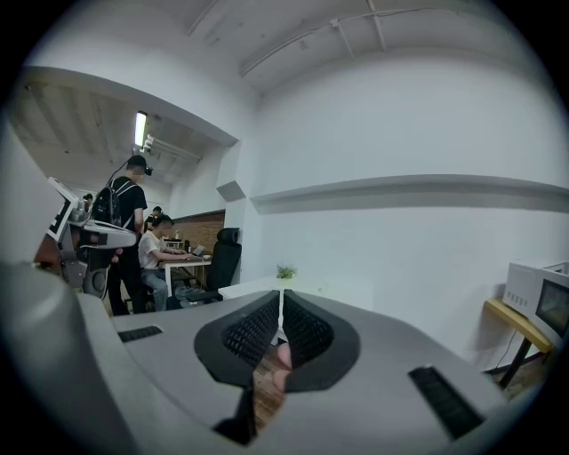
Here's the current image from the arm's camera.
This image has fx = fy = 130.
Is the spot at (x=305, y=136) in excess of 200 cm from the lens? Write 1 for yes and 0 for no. 0
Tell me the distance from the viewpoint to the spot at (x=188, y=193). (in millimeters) 2945 mm.
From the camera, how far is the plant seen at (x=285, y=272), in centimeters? 105.3 cm.
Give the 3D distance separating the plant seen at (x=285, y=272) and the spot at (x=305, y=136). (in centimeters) 114.5 cm.
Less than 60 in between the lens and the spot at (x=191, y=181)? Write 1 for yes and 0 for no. 0
